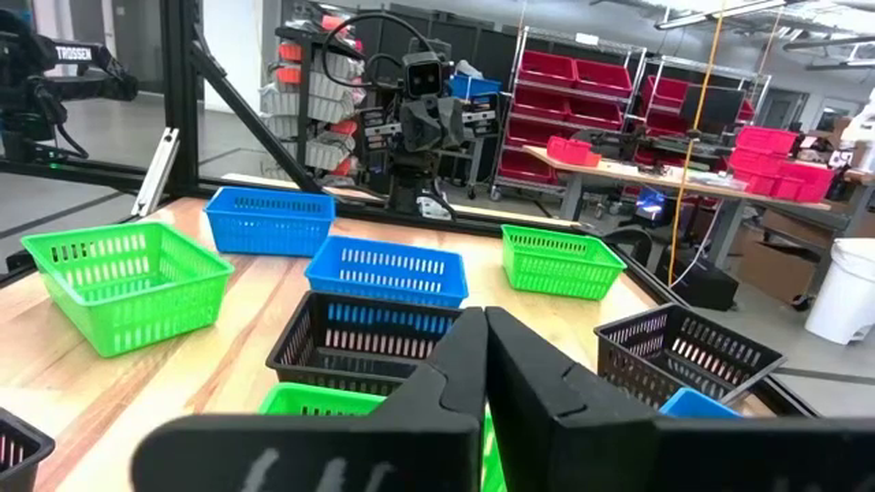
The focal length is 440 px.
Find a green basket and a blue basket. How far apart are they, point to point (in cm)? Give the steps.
Green basket: at (561, 264), depth ≈ 54.5 cm
Blue basket: at (265, 223), depth ≈ 52.9 cm
Difference across the image ≈ 36.1 cm
Depth difference = 54.5 − 52.9 = 1.6 cm
Total distance = √(difference across the image² + depth difference²) = √(36.1² + 1.6²) = 36.1 cm
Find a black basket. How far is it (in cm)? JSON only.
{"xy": [666, 350], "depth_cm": 46.5}
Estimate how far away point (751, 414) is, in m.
0.39
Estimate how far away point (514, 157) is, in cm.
424.0
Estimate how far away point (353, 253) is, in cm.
49.3
